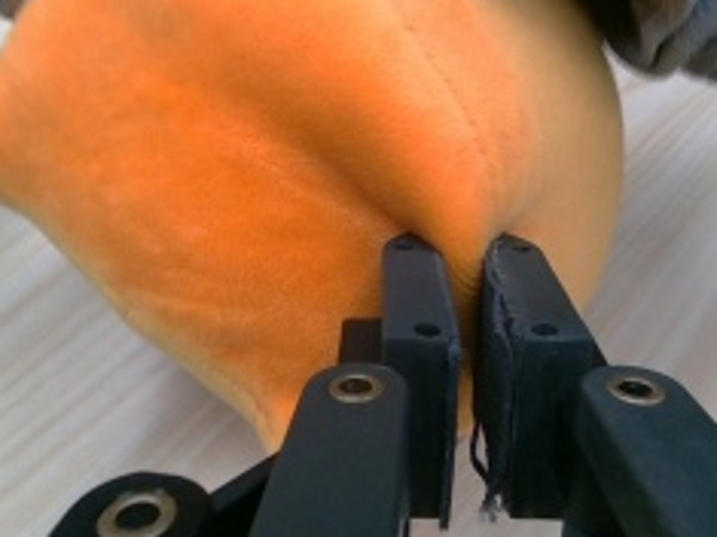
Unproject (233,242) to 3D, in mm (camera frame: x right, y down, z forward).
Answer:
(-18, -4, 97)

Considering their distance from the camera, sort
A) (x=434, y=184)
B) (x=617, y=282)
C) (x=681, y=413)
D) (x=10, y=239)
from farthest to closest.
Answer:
(x=10, y=239)
(x=617, y=282)
(x=434, y=184)
(x=681, y=413)

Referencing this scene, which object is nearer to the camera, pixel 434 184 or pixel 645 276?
pixel 434 184

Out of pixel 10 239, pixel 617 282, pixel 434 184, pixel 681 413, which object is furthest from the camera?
pixel 10 239

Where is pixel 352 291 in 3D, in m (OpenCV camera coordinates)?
(-0.001, 0.003, 0.096)

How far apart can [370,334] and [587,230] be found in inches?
2.14

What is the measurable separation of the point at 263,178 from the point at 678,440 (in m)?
0.062

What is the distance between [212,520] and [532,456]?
0.115ft

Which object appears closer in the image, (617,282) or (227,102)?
(227,102)

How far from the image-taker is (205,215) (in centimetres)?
9.6

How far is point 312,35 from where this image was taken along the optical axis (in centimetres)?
9.3

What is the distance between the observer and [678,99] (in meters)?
0.259

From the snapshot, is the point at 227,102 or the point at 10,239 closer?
the point at 227,102

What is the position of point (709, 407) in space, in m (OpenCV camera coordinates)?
(0.093, 0.037, 0.171)

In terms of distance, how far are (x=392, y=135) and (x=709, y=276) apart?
15.5 cm

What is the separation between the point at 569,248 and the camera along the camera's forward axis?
11.5 centimetres

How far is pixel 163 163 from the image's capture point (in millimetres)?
96

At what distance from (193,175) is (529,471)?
0.196ft

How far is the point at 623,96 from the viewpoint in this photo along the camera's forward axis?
26.1 centimetres

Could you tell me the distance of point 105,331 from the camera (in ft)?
0.646

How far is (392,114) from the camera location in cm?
9.1

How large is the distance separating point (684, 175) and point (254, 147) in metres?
0.190

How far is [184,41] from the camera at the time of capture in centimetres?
9.1
